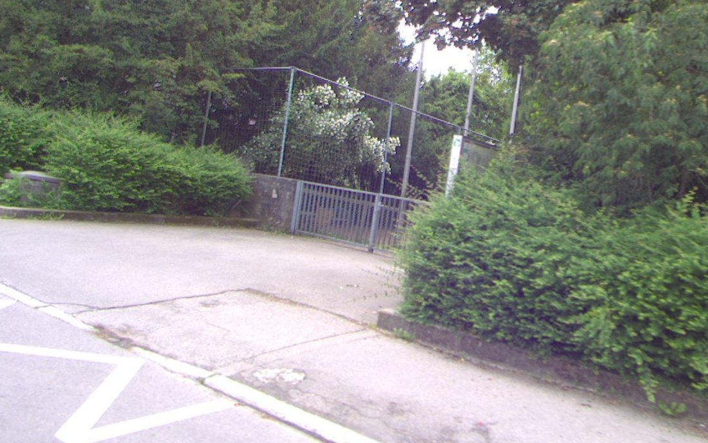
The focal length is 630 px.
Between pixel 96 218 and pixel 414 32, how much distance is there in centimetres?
684

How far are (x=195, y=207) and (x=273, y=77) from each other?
5.88m

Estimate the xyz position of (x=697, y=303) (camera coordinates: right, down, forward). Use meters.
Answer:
(2.49, 0.57, 4.42)

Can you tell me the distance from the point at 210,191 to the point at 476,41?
759 cm

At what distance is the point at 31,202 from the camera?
10795mm

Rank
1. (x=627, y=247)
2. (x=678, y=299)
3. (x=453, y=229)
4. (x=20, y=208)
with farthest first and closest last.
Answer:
(x=20, y=208) → (x=453, y=229) → (x=627, y=247) → (x=678, y=299)

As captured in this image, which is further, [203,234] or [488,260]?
[203,234]

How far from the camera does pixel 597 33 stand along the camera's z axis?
4.83m

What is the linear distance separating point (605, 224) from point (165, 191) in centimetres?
894

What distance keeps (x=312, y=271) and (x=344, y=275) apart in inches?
17.0

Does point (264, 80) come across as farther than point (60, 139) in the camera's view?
Yes

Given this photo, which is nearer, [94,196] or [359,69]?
[94,196]

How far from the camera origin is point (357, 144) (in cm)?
1650

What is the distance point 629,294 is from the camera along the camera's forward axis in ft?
15.4

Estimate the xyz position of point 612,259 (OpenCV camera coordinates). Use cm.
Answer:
(204, 29, 485)

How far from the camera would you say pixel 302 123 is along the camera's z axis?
50.5 ft

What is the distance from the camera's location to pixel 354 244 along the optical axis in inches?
504

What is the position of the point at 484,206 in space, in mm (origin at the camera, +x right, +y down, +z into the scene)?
(1194, -131, 5685)

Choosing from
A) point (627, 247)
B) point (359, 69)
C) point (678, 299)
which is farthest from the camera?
point (359, 69)

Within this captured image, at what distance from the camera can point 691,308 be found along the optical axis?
4.42 m

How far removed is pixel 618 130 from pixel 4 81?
11682mm

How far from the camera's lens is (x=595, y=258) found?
4.92 meters

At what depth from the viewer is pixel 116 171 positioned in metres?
11.5
